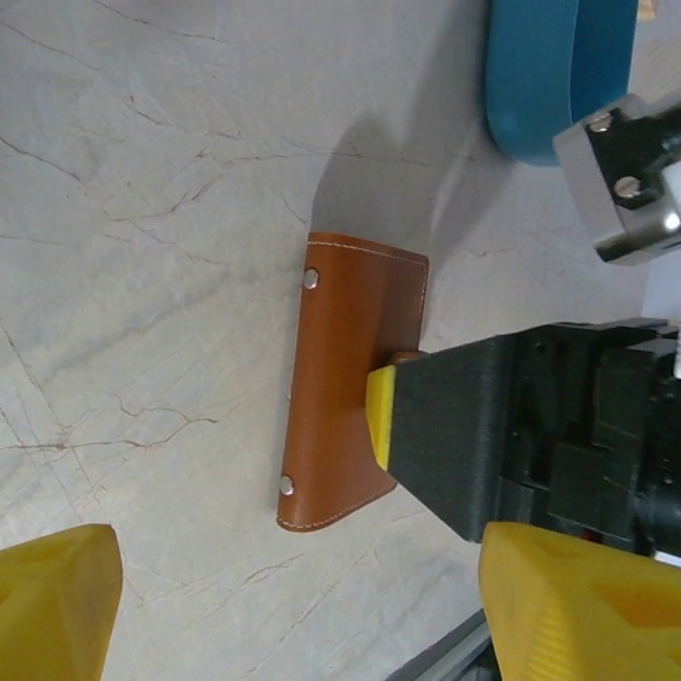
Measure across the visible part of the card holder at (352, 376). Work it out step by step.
Actual size ≈ 10.6 cm
Edge pixels: (335, 520), (370, 241)
Size in pixels = √((370 − 335)² + (520 − 241)²) = 281 px
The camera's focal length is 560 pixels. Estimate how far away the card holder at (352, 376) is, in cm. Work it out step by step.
Distance from the camera = focal length × actual size / size in pixels = 560 × 10.6 / 281 = 21.1 cm
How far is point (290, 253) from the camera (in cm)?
19.5
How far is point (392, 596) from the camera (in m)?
0.291
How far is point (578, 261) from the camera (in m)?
0.438
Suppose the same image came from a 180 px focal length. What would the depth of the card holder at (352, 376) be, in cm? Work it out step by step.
Distance from the camera = focal length × actual size / size in pixels = 180 × 10.6 / 281 = 6.8 cm
